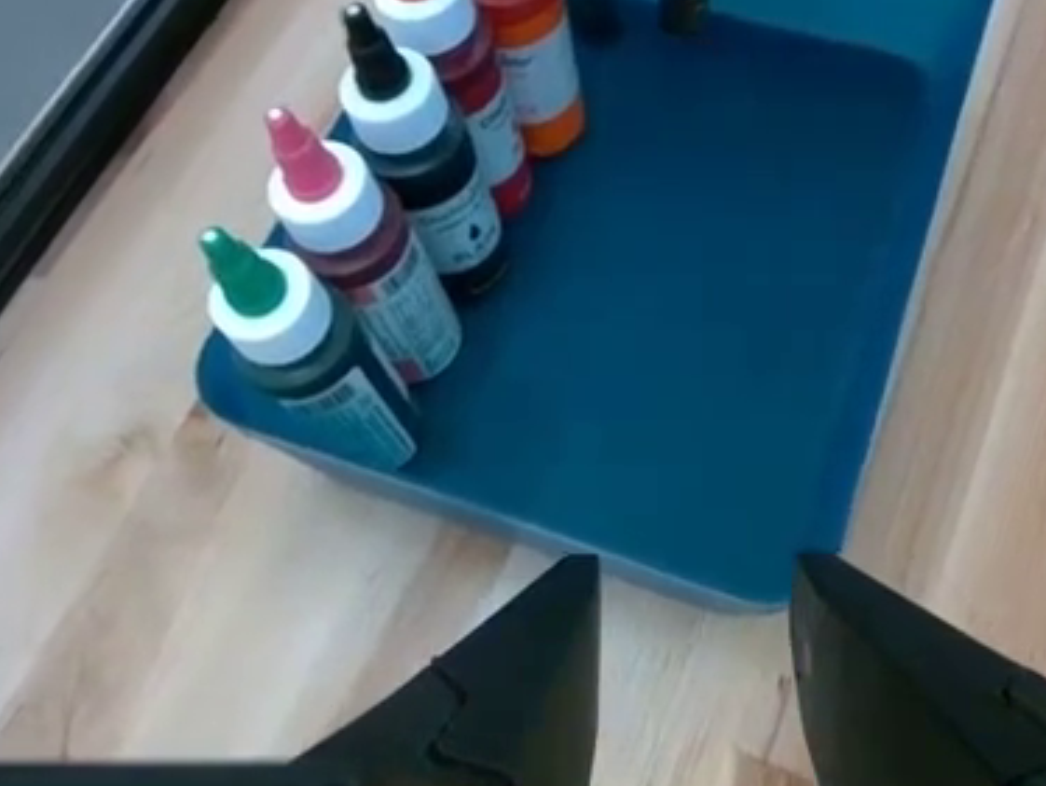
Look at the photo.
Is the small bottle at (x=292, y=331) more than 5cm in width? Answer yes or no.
No.
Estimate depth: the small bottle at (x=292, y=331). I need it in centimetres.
22.8cm.
